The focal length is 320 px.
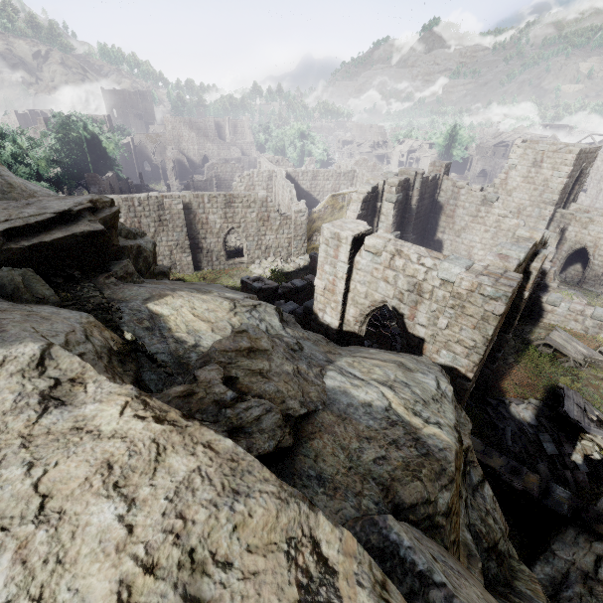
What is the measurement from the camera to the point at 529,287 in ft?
38.2

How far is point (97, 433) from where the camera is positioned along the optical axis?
6.81 ft

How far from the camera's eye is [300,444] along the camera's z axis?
14.1 feet

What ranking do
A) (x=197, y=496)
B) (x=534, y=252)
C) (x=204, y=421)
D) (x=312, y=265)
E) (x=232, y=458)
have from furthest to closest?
1. (x=312, y=265)
2. (x=534, y=252)
3. (x=204, y=421)
4. (x=232, y=458)
5. (x=197, y=496)

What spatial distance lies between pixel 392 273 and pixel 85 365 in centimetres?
878

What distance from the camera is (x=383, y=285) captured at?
1033 cm

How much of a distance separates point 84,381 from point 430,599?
3.09m

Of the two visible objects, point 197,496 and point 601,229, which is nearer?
point 197,496

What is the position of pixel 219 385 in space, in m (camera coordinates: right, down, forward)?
(-1.07, 1.10, 4.18)

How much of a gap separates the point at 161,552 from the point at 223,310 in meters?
5.77

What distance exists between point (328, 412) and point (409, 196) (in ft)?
71.1

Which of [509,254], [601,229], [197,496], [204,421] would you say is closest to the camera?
[197,496]

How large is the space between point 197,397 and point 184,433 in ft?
6.34

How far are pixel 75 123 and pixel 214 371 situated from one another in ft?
165

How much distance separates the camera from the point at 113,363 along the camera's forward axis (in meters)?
4.97

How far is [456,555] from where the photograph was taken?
406 cm

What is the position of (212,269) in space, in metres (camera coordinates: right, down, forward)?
(-7.86, -2.81, 28.04)

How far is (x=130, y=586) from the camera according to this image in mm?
1439

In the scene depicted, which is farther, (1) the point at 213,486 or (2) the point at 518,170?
(2) the point at 518,170

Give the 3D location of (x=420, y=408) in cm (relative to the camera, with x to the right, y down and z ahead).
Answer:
(185, 166, 494)

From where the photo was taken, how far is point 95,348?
15.9 feet

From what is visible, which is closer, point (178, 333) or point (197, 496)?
point (197, 496)

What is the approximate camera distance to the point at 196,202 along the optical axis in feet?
81.6
